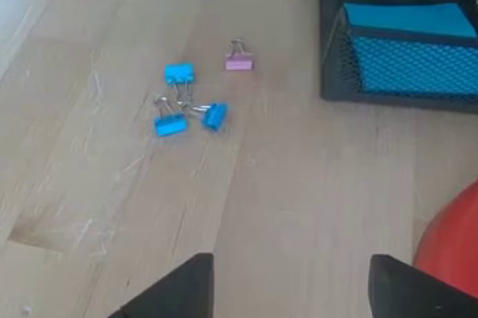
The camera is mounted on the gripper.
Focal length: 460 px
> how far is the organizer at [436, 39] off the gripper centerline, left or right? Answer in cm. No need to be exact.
Looks like 9 cm right.
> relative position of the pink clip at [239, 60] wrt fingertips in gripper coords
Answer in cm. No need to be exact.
Shift 1 cm left, 4 cm up and 19 cm forward.
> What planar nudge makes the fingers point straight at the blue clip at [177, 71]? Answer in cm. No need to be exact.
About 5 cm left and 4 cm up.
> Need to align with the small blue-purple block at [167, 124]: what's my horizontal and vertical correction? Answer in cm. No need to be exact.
The offset is 5 cm left and 1 cm up.
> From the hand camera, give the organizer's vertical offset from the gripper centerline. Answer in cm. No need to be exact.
5 cm up in the tool frame.
